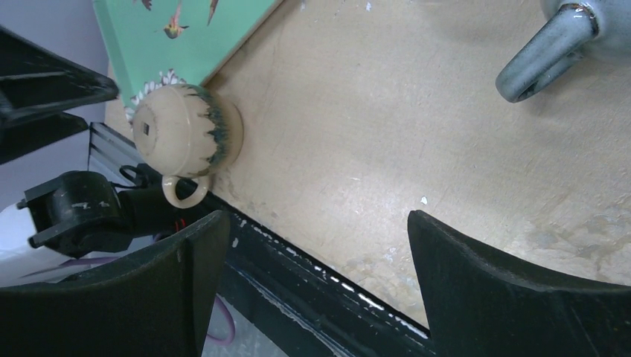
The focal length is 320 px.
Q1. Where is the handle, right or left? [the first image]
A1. Right.

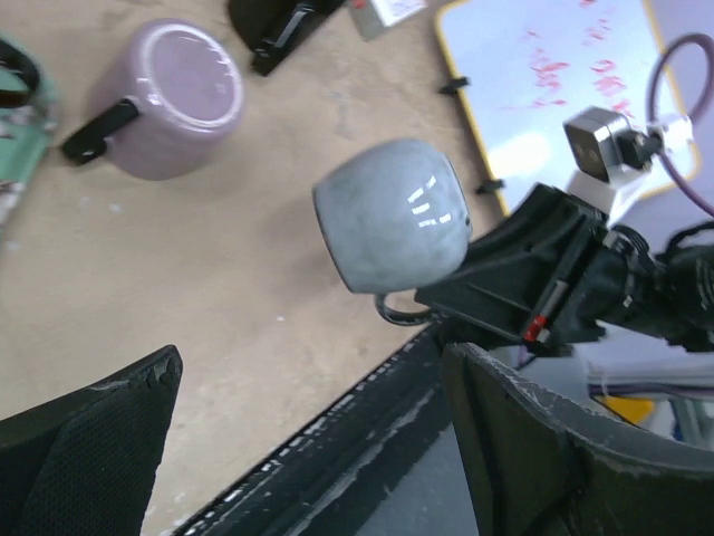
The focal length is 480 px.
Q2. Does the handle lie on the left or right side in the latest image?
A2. Left.

